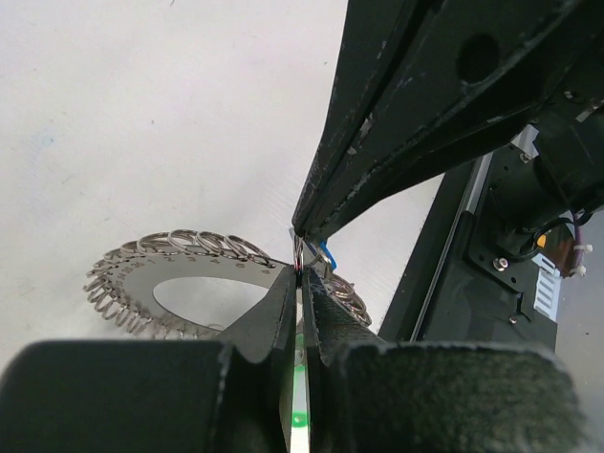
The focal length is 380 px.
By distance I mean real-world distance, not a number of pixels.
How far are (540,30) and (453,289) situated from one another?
318 mm

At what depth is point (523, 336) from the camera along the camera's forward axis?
34.8 cm

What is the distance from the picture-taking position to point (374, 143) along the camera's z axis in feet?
0.32

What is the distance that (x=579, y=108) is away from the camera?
3.94 inches

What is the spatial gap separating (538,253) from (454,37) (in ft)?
1.34

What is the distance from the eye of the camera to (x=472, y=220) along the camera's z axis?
1.287 ft

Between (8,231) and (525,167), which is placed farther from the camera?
(525,167)

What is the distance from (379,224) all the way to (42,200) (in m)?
0.27

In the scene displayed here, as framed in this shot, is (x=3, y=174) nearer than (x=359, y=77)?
No

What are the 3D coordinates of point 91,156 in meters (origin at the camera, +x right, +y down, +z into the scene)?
(-0.164, -0.055, 0.290)

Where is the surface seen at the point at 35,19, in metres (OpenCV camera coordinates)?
(-0.233, -0.181, 0.328)

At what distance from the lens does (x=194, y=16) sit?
39.3 centimetres

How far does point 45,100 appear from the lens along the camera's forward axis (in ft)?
0.97

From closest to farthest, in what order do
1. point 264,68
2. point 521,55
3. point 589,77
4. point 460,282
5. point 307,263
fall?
1. point 521,55
2. point 589,77
3. point 307,263
4. point 460,282
5. point 264,68

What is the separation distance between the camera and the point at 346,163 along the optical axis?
0.345ft

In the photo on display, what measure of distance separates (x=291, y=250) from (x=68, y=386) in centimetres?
28.0

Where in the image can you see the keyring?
[185,249]

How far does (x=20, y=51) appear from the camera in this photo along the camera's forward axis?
309 millimetres
